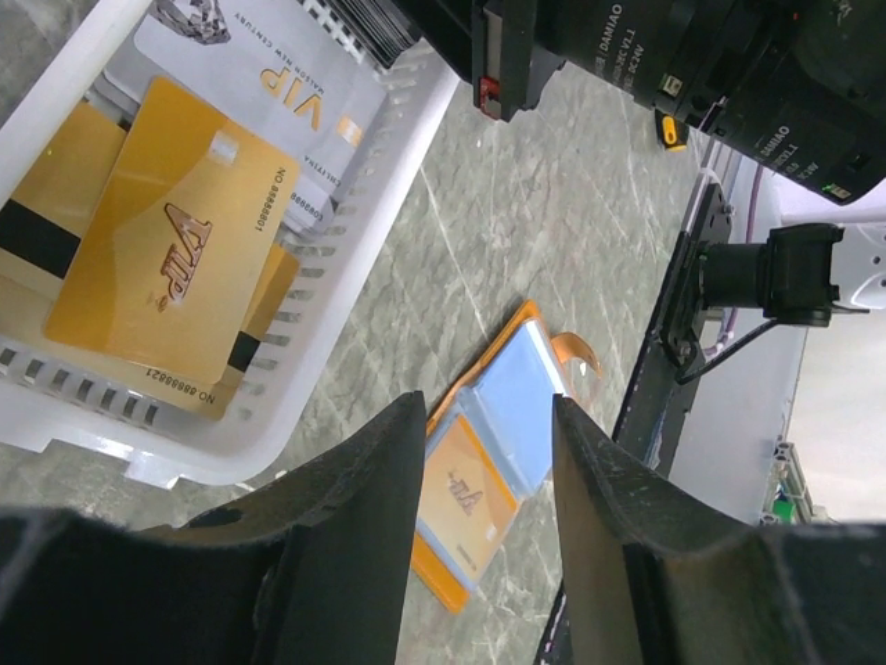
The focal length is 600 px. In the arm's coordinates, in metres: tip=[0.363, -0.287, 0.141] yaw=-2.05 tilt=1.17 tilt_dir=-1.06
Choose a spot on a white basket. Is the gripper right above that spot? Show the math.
White basket: pixel (42, 402)
Spot straight below the gripper: (291, 383)
Offset right in the picture ~ -0.069 m
Offset up in the picture ~ -0.001 m
Picture right, in the arm's axes = (cos(yaw), sin(yaw)) = (cos(-2.05), sin(-2.05)) = (-0.461, -0.887)
Picture up, in the arm's axes = (-sin(yaw), cos(yaw)) = (0.887, -0.461)
Move = offset right * picture right + offset up * picture up = -0.069 * (-0.461, -0.887) + (-0.001) * (0.887, -0.461) = (0.031, 0.062) m
Goal = tip + move = (0.363, -0.287) + (0.031, 0.062) = (0.394, -0.225) m
Length of the move = sqrt(0.031**2 + 0.062**2) = 0.069 m
Lined up (within 0.02 m)? 0.069 >= 0.02, so no
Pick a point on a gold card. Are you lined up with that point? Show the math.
Gold card: pixel (161, 280)
Spot straight below the gripper: (291, 383)
Offset right in the picture ~ -0.035 m
Offset up in the picture ~ 0.034 m
Picture right, in the arm's axes = (cos(yaw), sin(yaw)) = (cos(-2.05), sin(-2.05)) = (-0.461, -0.887)
Picture up, in the arm's axes = (-sin(yaw), cos(yaw)) = (0.887, -0.461)
Move = offset right * picture right + offset up * picture up = -0.035 * (-0.461, -0.887) + 0.034 * (0.887, -0.461) = (0.046, 0.015) m
Goal = tip + move = (0.363, -0.287) + (0.046, 0.015) = (0.409, -0.272) m
Length of the move = sqrt(0.046**2 + 0.015**2) = 0.048 m
Lined up (within 0.02 m)? 0.048 >= 0.02, so no
